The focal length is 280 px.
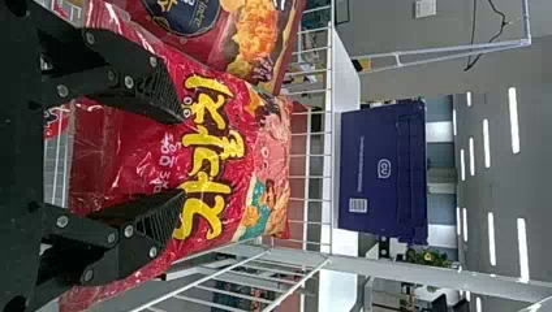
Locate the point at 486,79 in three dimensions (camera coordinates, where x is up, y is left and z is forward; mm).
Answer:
(533, -1464, 1990)

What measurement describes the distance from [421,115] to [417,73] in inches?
46.27

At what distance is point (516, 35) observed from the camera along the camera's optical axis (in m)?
1.626

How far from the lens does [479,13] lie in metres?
1.737

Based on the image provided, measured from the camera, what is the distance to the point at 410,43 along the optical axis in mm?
1910

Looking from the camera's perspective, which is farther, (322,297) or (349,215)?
(349,215)

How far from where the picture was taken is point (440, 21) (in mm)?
1838

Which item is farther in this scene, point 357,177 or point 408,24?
point 408,24

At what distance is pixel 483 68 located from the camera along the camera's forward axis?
1.877 meters

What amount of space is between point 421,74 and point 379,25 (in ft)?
1.539

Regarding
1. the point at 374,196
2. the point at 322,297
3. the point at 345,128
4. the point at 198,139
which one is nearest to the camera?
the point at 198,139

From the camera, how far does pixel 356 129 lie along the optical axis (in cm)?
117.6

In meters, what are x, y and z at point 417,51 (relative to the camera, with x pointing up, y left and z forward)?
(0.529, -0.699, 1.433)

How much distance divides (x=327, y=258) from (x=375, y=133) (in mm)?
899

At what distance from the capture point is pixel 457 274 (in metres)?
0.277

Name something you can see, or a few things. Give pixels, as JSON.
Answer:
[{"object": "red snack bag", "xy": [159, 147]}]

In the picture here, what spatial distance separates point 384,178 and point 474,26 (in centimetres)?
129.2

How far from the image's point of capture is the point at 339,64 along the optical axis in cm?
123.5
